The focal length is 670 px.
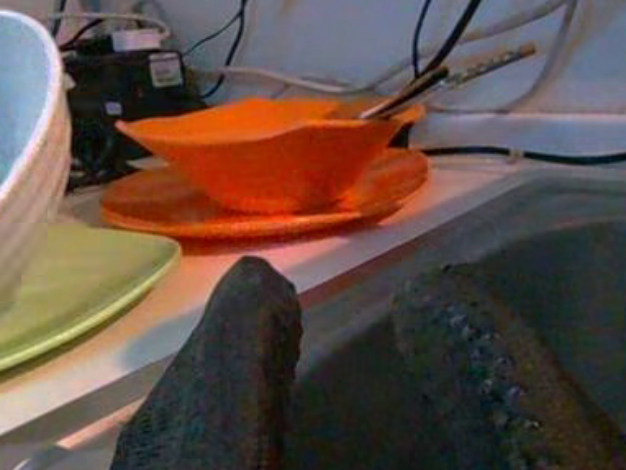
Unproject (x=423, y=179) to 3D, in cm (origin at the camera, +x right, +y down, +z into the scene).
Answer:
(7.1, -3.6, 42.6)

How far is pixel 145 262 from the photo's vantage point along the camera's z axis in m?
0.31

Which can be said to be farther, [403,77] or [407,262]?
[403,77]

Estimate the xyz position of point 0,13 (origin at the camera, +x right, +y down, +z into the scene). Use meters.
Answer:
(-0.128, -0.091, 0.269)

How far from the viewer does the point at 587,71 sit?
1.548 feet

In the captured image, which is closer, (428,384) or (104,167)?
(428,384)

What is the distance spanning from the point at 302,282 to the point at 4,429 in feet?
0.48

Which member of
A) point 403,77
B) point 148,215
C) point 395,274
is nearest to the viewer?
point 395,274

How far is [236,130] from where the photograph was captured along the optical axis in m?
0.49

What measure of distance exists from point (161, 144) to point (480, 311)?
0.32 meters

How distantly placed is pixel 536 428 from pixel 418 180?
367 mm

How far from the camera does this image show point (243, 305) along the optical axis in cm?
8.7

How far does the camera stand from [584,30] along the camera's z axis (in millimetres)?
462

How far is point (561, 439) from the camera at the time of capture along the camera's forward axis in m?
0.06

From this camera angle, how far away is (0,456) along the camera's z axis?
0.19m

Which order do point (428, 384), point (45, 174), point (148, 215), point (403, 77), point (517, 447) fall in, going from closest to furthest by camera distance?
point (517, 447) < point (428, 384) < point (45, 174) < point (148, 215) < point (403, 77)

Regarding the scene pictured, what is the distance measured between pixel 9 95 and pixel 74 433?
16.0 cm

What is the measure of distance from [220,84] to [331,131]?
38.7cm

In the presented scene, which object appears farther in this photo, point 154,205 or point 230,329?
point 154,205

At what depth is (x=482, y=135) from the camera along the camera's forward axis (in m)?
0.53

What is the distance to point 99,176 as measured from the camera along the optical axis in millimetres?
567

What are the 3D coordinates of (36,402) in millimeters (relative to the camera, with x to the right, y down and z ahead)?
(-93, 56, 219)

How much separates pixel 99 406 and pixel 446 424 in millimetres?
159
